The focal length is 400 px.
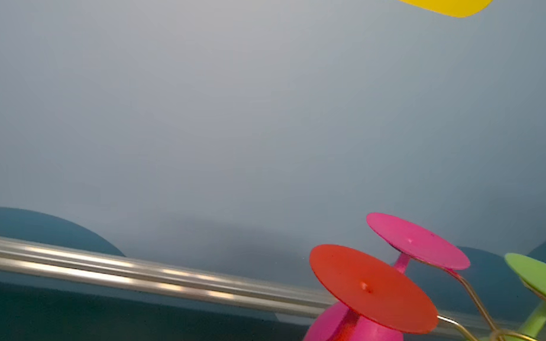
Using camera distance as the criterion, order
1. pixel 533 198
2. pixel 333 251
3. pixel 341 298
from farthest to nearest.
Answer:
pixel 533 198 > pixel 333 251 > pixel 341 298

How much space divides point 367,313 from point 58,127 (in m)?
0.40

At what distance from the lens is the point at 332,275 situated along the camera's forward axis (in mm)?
266

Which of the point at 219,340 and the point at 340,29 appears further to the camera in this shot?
the point at 219,340

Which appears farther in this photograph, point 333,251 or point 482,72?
point 482,72

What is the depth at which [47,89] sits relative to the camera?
0.43 meters

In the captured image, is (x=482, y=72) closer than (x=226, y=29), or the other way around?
(x=226, y=29)

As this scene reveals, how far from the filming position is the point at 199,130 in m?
0.53

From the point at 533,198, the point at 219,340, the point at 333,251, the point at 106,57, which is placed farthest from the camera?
the point at 533,198

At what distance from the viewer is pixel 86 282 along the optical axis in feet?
1.65

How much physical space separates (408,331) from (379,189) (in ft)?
1.41

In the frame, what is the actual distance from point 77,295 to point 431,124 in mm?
548

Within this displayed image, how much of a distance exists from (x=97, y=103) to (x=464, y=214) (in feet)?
1.93

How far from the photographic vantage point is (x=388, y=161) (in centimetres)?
65.1

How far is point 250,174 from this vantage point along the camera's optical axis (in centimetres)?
58.2

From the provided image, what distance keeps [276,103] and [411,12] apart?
187mm

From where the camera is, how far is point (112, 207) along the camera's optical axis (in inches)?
20.75

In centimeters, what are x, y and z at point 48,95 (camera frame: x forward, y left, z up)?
(43.4, 27.3, 8.5)

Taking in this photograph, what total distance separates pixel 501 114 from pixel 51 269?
654 millimetres

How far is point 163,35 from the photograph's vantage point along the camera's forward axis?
1.505ft

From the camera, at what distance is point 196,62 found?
1.598 feet

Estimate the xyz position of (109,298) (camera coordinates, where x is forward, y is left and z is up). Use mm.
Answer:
(549, 238, -178)

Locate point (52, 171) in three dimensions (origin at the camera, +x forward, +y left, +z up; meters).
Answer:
(0.474, 0.289, -0.003)
